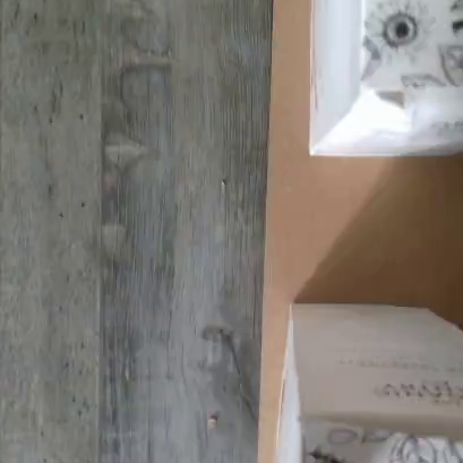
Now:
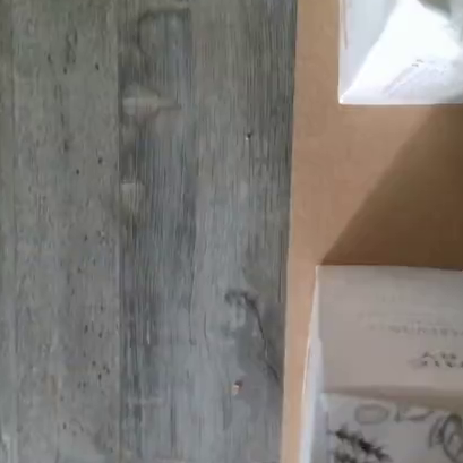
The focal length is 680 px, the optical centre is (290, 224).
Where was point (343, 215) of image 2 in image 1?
[314, 257]
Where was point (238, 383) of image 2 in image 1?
[214, 416]
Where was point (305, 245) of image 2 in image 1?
[279, 284]
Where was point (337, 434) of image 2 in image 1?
[313, 454]
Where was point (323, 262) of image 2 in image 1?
[296, 300]
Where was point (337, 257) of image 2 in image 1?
[309, 295]
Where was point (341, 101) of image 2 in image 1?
[312, 152]
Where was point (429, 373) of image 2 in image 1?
[391, 400]
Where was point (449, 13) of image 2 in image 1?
[402, 104]
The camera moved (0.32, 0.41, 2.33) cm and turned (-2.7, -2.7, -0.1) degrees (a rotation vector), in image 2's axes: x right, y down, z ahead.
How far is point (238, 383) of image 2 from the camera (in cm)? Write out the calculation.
In image 1: (214, 416)
Lens distortion: small
Corrected for the turn = (214, 416) rotated by (2.7, 2.7, 0.1) degrees = (247, 381)
Parallax in x = 247 − 238 = 9 px, too small to triangulate
Depth ≈ 37.4 cm
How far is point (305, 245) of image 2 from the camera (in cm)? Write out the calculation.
In image 1: (279, 284)
Lens distortion: small
Corrected for the turn = (279, 284) rotated by (2.7, 2.7, 0.1) degrees = (311, 252)
Parallax in y = 252 − 245 = 7 px, too small to triangulate
Depth ≈ 29.7 cm
